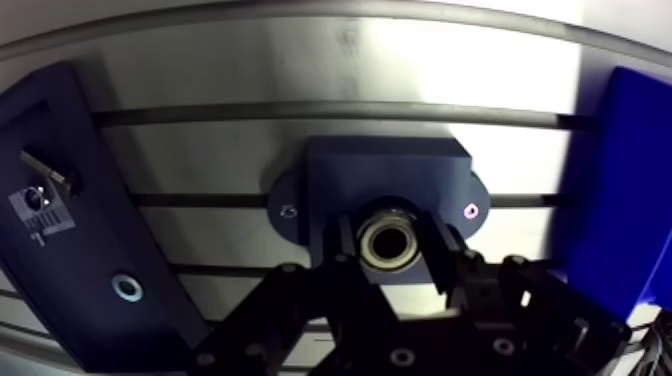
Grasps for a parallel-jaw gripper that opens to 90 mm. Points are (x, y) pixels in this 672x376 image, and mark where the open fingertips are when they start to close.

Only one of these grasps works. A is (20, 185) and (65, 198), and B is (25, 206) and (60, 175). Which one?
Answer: A

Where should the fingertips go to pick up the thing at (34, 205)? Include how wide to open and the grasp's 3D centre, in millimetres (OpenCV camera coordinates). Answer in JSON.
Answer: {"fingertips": [[24, 167], [62, 218]], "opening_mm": 41, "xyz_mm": [-174, 1, 193]}

